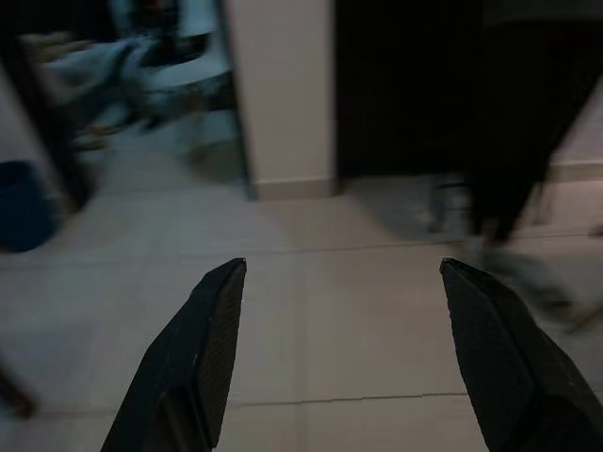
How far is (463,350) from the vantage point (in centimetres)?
9.3

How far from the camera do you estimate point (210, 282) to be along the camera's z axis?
9.1 cm

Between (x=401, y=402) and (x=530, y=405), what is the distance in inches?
34.34

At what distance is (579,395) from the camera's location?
64mm

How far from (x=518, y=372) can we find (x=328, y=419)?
856mm

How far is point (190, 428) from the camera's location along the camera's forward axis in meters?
0.070

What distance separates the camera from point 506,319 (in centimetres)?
7.6

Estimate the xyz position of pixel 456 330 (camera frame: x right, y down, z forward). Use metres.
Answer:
(0.040, 0.028, 0.098)

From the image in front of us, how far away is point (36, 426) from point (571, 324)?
1.282m

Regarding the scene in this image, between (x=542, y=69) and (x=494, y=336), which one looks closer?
(x=494, y=336)

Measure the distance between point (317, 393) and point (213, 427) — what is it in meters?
0.866

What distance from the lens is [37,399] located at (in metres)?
0.890

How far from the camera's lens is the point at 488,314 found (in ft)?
0.259

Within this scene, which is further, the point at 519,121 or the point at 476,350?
the point at 519,121

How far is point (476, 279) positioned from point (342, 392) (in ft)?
2.822

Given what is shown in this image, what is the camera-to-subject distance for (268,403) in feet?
2.823

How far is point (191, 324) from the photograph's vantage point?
7.5 cm

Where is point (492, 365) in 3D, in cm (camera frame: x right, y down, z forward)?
(4.0, 3.0, 8.0)

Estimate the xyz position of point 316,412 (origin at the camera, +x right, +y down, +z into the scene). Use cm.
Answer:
(3.2, 42.1, 83.9)

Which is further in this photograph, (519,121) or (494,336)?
(519,121)
